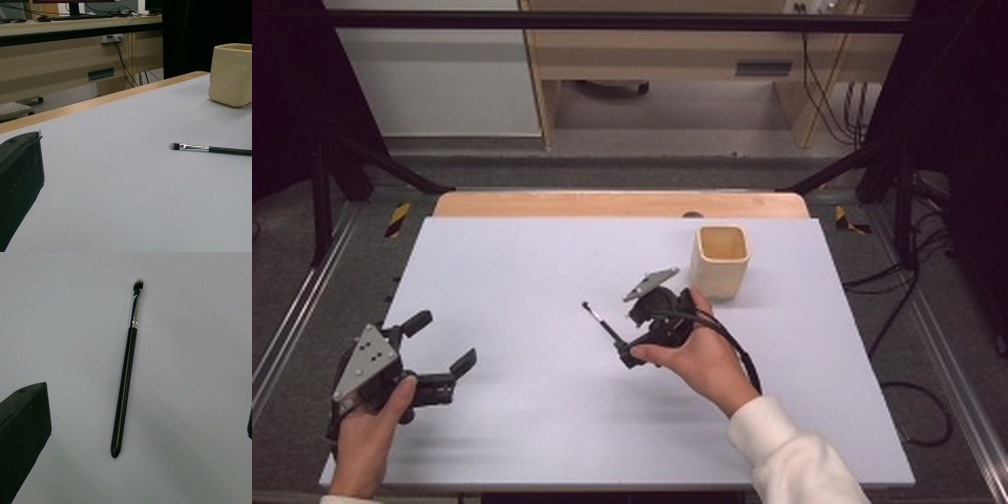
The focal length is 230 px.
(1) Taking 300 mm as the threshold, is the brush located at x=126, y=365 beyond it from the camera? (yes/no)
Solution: no
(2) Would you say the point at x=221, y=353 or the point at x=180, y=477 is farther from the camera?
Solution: That's the point at x=221, y=353.
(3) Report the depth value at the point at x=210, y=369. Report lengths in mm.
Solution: Its depth is about 186 mm.
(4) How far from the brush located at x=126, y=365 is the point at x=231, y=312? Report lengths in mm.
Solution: Just about 111 mm.
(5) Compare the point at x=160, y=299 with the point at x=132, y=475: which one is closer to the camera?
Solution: The point at x=132, y=475 is closer to the camera.
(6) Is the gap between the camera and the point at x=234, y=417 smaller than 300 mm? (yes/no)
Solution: yes
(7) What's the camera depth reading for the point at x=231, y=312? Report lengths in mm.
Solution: About 206 mm.
